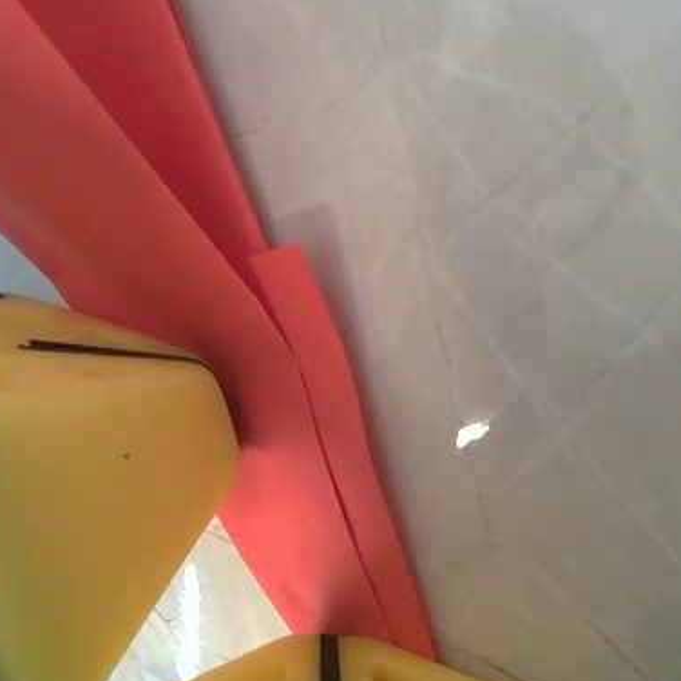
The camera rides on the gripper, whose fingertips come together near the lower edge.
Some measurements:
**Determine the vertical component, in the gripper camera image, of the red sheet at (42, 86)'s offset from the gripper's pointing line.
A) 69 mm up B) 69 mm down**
A

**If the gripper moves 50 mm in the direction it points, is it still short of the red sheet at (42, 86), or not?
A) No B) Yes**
A

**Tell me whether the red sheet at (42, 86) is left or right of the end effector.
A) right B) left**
B

